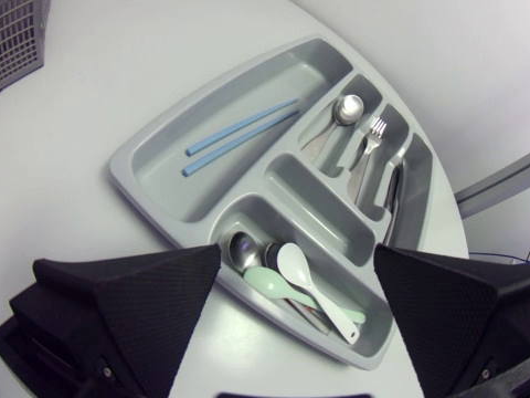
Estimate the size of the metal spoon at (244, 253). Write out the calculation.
Real size: about 2.9 cm
Opposite edges: (239, 232), (248, 268)
Size in the image = sqrt((248 - 239)^2 + (268 - 232)^2) = 37 px
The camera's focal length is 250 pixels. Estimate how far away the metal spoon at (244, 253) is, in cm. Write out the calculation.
Depth = focal length * real size / size in the image = 250 * 2.9 / 37 = 19.6 cm
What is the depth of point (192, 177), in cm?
20.5
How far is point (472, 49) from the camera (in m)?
0.45
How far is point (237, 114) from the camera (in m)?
0.26
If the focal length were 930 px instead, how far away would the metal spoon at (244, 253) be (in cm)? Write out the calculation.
Depth = focal length * real size / size in the image = 930 * 2.9 / 37 = 72.9 cm
